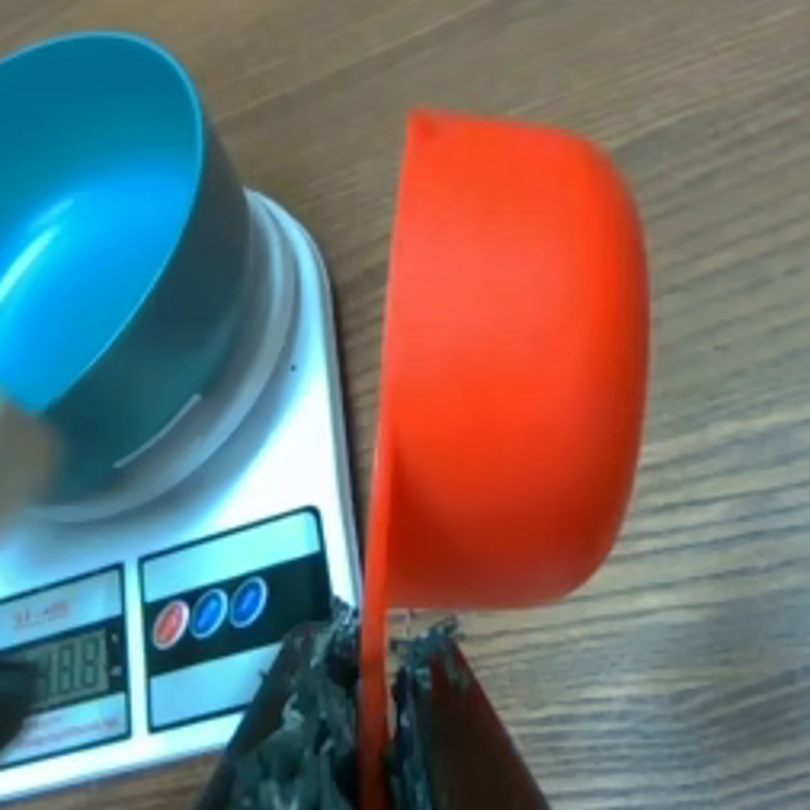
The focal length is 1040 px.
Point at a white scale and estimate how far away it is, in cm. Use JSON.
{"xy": [145, 590], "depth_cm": 33.8}
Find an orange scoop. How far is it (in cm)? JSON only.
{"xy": [517, 296], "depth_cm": 10.5}
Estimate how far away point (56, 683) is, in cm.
33.8
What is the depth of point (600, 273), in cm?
10.8
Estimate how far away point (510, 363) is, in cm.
10.3
